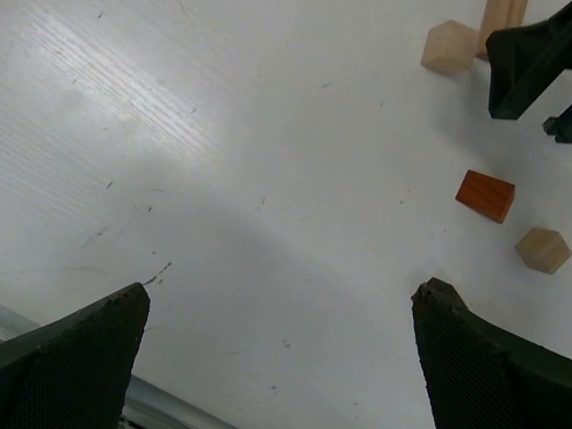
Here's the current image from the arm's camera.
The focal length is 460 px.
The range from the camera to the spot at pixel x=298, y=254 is 37 centimetres.
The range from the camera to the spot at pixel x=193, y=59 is 33 centimetres.
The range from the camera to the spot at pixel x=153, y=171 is 34 centimetres.
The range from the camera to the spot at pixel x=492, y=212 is 39 centimetres.
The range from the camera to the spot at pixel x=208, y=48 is 34 centimetres.
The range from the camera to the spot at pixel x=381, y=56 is 37 centimetres.
